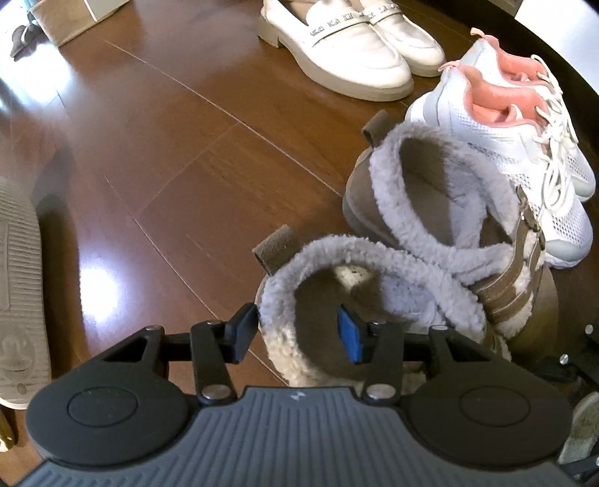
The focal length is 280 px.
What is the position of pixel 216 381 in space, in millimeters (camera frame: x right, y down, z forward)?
(-23, 35, 65)

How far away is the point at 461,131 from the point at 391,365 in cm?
18.6

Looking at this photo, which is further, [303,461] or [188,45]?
[188,45]

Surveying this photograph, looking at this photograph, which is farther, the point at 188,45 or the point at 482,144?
the point at 188,45

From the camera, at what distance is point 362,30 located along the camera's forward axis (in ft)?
0.734

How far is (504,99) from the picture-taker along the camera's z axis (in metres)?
0.169

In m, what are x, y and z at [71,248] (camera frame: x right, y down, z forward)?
(-0.231, 0.001, 0.209)

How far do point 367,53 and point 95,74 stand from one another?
1.331 feet

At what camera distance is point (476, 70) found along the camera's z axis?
0.162 meters

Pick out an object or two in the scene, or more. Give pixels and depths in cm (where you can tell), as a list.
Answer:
- upturned sole [18,299]
- wooden floor [168,157]: 23.6 cm
- cream loafers [359,45]: 22.7 cm

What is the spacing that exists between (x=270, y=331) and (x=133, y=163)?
0.746 feet

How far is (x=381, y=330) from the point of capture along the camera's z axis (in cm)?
9.7

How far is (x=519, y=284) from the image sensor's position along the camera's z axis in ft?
0.441

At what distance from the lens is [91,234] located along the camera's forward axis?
21.3cm

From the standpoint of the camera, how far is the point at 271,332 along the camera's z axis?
4.78 inches

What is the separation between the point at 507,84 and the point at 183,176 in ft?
1.013

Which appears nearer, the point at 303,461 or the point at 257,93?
the point at 303,461

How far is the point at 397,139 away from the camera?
0.492 feet
